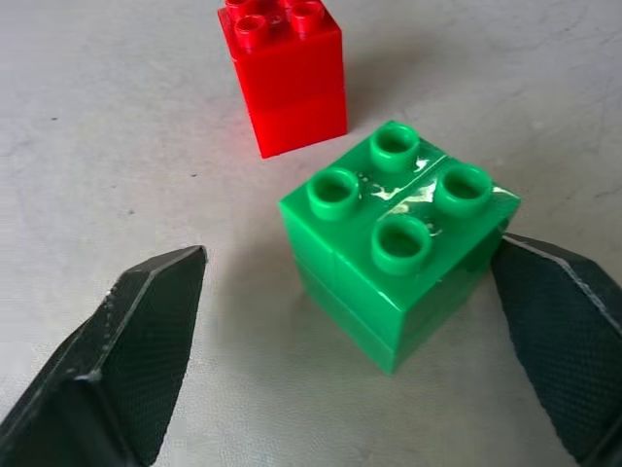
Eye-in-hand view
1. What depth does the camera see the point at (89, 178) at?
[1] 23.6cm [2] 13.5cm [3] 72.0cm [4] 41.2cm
[2]
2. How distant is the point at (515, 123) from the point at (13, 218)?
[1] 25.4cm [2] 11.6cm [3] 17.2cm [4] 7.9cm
[3]
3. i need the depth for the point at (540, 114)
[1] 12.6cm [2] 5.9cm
[1]
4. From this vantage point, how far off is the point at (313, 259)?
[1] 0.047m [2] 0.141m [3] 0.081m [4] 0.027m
[3]
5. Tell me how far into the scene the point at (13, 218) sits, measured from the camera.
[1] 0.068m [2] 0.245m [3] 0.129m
[3]
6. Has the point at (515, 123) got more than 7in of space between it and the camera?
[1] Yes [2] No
[2]
